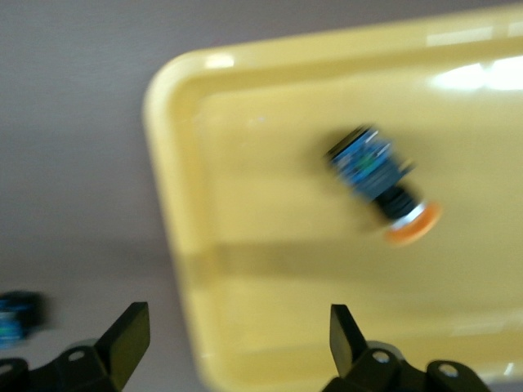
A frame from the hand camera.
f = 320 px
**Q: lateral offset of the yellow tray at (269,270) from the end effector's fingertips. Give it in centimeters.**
right by 1.6 centimeters

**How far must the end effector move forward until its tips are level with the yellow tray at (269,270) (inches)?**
3.6 inches

